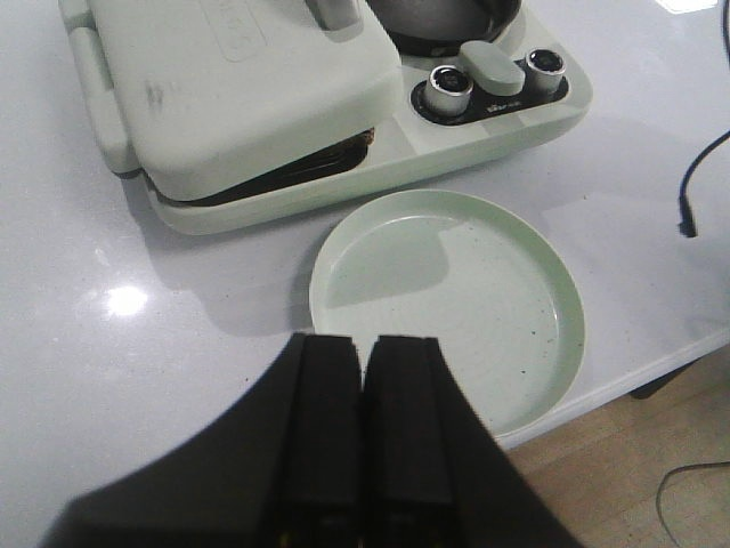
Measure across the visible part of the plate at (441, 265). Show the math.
Real size ≈ 18.5 cm
Opposite edges: (333, 231), (578, 365)
Apparent size = √((578 - 333)² + (365 - 231)²) = 279 px
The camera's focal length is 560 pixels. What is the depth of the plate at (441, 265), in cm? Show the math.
Depth = focal length · real size / apparent size = 560 · 18.5 / 279 = 37.1 cm
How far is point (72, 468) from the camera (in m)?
0.311
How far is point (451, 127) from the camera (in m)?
0.407
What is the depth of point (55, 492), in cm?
30.4
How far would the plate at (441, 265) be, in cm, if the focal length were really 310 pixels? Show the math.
Depth = focal length · real size / apparent size = 310 · 18.5 / 279 = 20.6 cm
